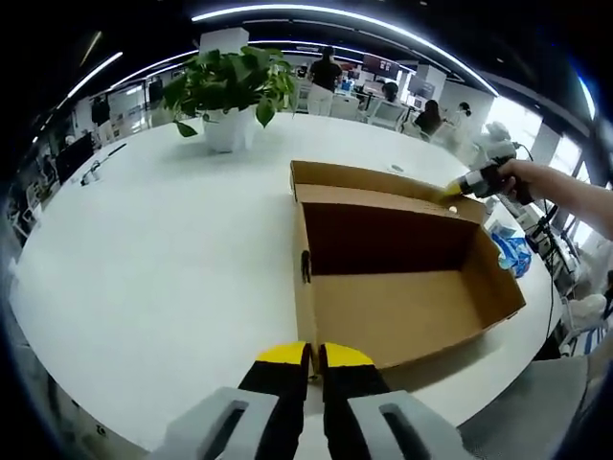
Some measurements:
Find out if point [437, 167] is farther than 60 in from the camera
(yes/no)

no

What's the camera's distance to point [347, 129] (inches)?

approximately 29.0 in

depth of point [374, 337]
I need it in inches.

approximately 7.8 in

From the camera, how far is point [465, 149] (inches)?

approximately 110.7 in

closest to cam between point [194, 298] and point [450, 158]?

point [194, 298]

Less than 3 in from the camera: is that where point [184, 340] is? (yes/no)

no

Please compute the straight-line distance between point [450, 158] and point [184, 340]. I need it in inches.

approximately 50.8 in

What distance separates point [374, 337] from point [465, 149] (inches)?

approximately 175.2 in

